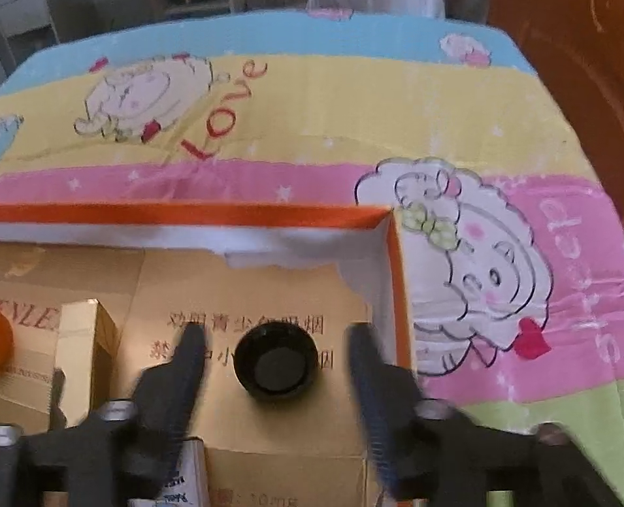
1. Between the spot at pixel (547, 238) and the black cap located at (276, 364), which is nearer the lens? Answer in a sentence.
Between the black cap located at (276, 364) and the spot at pixel (547, 238), the one more in the foreground is the black cap located at (276, 364).
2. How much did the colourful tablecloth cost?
The photo doesn't show a price, so I can't tell what it cost.
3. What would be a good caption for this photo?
A robot gripper reaches into a cardboard tray on a cheerful tablecloth with cartoon sheep.
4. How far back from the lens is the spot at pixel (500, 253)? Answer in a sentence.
The camera's distance to the spot at pixel (500, 253) comes out to 18.3 centimeters.
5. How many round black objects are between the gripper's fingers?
Just one.
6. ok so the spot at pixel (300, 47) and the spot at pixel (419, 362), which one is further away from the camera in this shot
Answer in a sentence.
Between the spot at pixel (300, 47) and the spot at pixel (419, 362), the object deeper in the scene is the spot at pixel (300, 47).
